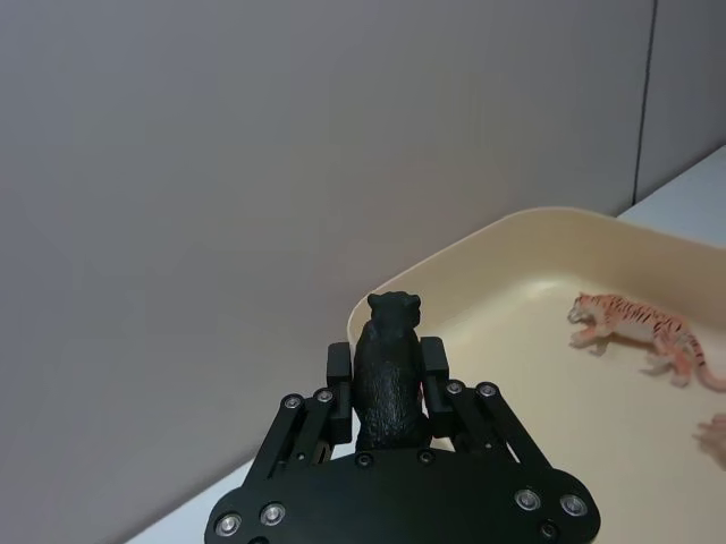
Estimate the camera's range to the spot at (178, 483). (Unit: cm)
30.7 cm.
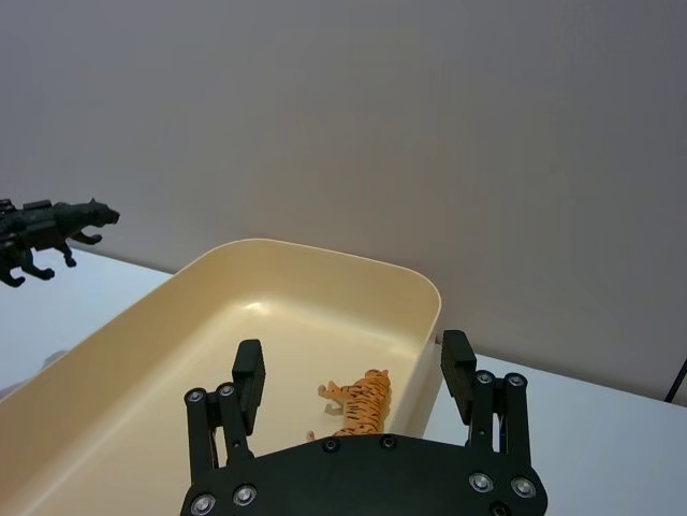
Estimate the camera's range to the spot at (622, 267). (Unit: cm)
29.9 cm.
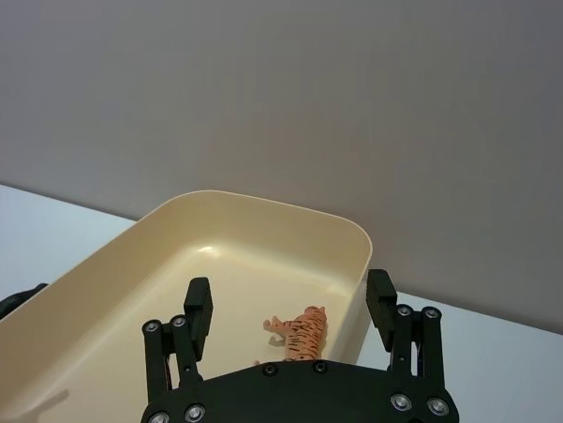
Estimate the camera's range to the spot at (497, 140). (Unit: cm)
27.5 cm.
